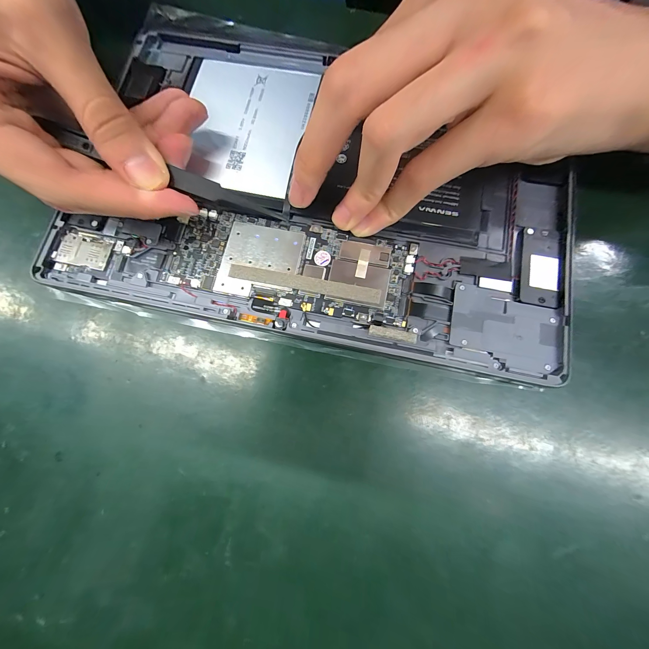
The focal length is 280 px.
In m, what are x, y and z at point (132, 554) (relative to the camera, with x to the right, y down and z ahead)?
(-0.078, 0.094, 0.114)

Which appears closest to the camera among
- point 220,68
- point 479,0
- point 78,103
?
point 479,0

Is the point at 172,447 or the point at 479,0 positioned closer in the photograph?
the point at 479,0

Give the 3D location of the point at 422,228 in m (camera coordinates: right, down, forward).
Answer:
(0.049, -0.048, 0.141)

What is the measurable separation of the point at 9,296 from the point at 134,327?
0.069 m

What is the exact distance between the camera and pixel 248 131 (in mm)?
157

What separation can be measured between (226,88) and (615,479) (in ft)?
0.911

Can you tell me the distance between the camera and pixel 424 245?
0.139 meters

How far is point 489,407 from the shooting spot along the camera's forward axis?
5.00 inches

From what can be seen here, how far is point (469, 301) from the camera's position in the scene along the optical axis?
0.132 m

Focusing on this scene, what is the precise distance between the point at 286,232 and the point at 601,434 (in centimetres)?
17.1

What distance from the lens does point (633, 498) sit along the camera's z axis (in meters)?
0.117

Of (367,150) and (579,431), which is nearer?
(367,150)

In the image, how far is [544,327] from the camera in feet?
0.419

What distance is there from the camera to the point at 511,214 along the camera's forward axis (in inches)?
5.65

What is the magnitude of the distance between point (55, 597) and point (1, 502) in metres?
0.047

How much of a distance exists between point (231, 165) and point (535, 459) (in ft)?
0.678

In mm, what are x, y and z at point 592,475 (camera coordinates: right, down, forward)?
(115, 65, 120)

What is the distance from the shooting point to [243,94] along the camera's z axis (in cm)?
16.3

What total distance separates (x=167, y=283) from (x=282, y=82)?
136 mm

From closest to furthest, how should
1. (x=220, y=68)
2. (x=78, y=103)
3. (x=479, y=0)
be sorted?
(x=479, y=0)
(x=78, y=103)
(x=220, y=68)

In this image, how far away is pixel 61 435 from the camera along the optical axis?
0.127 m

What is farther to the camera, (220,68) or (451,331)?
(220,68)
